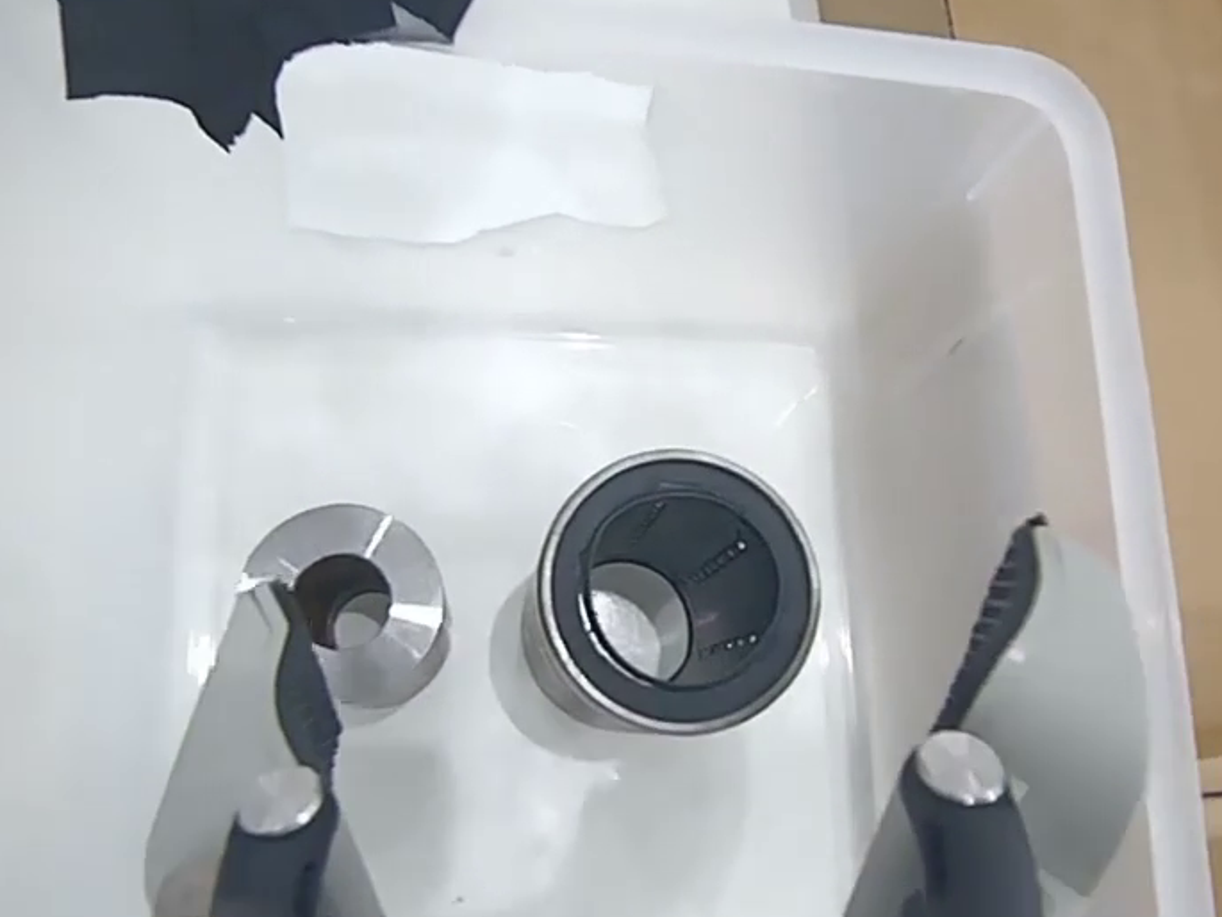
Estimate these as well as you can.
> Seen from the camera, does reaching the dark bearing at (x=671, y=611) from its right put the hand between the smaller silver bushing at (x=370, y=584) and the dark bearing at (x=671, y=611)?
no
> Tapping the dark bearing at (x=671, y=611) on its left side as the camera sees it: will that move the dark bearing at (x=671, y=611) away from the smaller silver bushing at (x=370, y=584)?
yes
